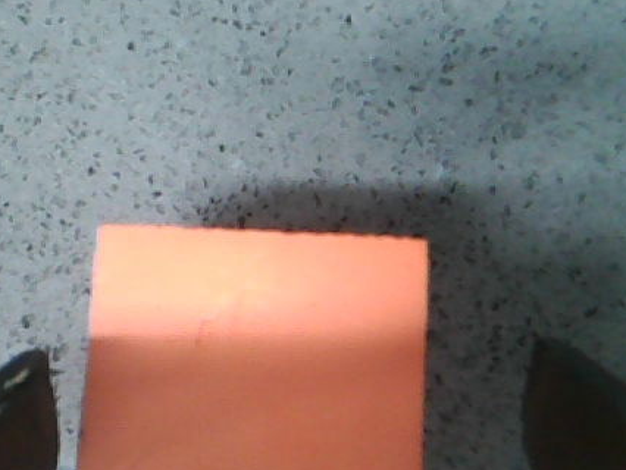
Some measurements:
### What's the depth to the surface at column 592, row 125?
19.5 centimetres

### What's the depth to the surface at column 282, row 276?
12.8 centimetres

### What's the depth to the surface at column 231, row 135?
19.3 centimetres

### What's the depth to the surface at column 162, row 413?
12.4 centimetres

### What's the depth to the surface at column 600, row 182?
19.3 centimetres

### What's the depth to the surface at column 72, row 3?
19.8 centimetres

